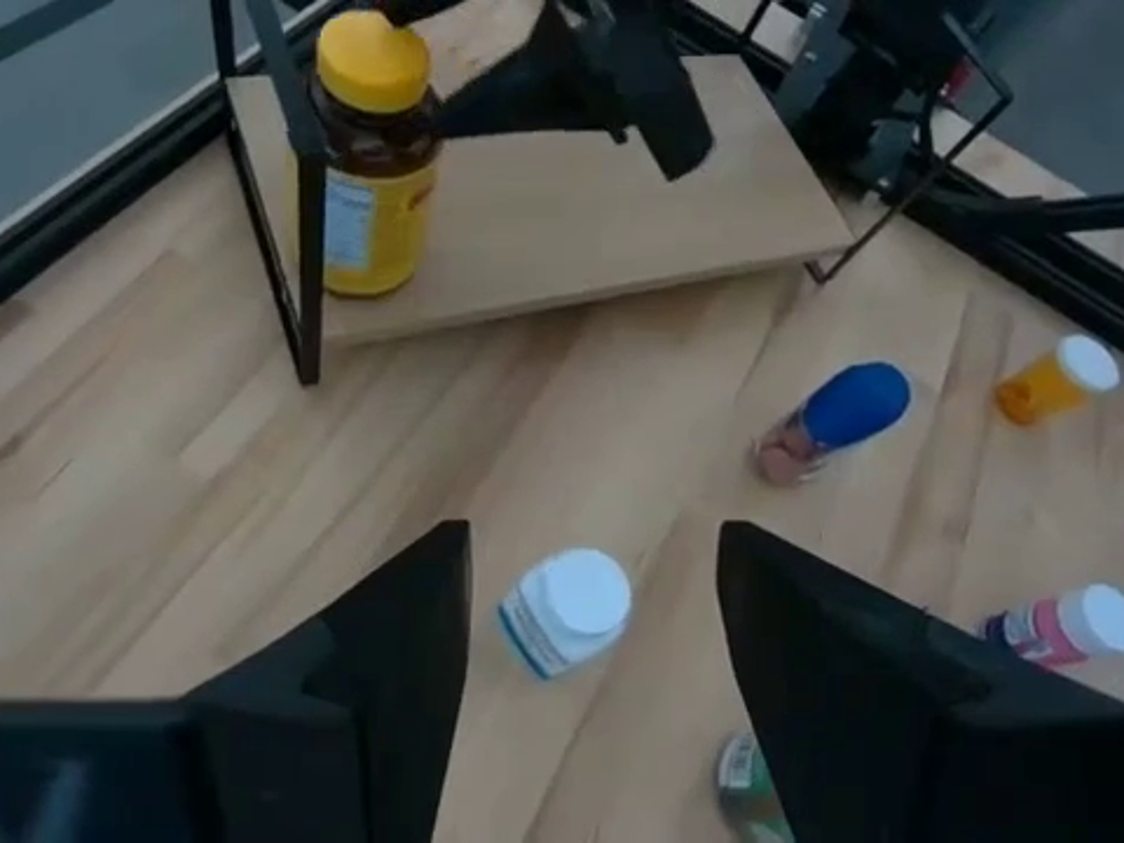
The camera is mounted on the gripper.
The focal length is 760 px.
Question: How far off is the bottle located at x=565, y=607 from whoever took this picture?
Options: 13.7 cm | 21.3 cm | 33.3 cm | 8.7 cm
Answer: 33.3 cm

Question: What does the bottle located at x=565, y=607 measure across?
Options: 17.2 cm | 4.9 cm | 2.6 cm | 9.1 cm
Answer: 4.9 cm

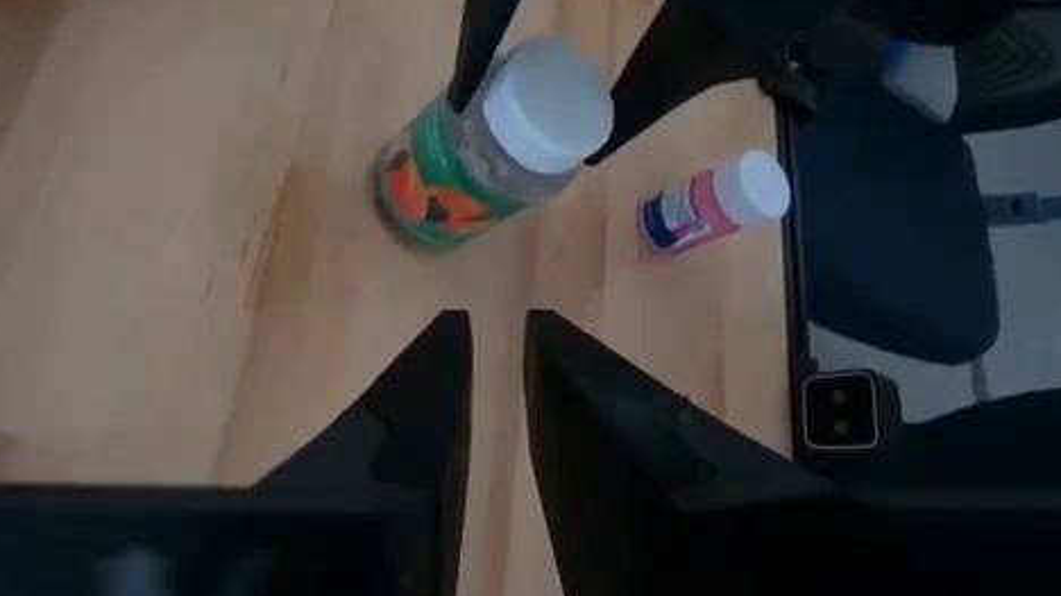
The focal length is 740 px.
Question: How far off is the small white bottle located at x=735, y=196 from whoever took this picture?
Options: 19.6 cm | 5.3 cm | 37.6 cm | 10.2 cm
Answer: 37.6 cm

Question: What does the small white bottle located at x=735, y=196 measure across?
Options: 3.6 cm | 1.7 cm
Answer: 3.6 cm

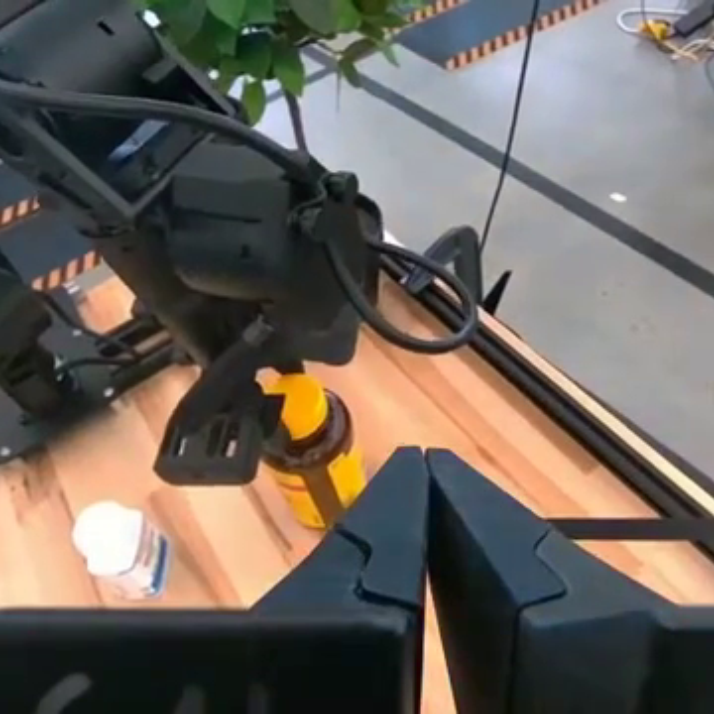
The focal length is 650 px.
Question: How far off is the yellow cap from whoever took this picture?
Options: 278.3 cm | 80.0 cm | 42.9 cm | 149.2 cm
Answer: 42.9 cm

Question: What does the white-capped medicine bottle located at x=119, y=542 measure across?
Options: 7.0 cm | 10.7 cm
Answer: 7.0 cm

